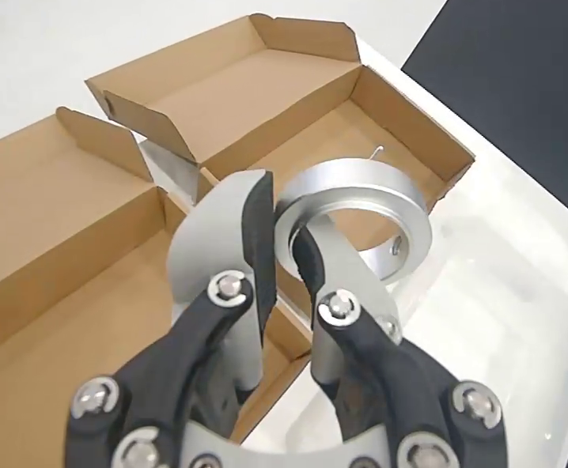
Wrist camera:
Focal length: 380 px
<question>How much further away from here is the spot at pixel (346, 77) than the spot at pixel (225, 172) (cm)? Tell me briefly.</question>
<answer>Just about 8.2 centimeters.</answer>
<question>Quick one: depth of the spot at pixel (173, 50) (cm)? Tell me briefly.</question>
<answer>Depth: 56.3 centimeters.</answer>
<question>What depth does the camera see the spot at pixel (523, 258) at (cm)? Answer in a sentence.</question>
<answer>I'd estimate 55.1 centimeters.</answer>
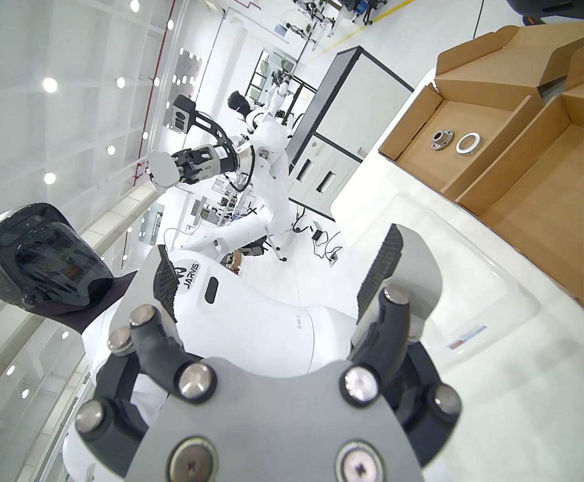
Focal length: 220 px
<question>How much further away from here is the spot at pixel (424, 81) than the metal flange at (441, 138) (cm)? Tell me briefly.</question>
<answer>Just about 16.4 centimeters.</answer>
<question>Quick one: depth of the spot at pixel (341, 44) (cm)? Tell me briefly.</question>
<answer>Depth: 370.5 centimeters.</answer>
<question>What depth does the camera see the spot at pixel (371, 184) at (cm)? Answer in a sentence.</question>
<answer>I'd estimate 75.2 centimeters.</answer>
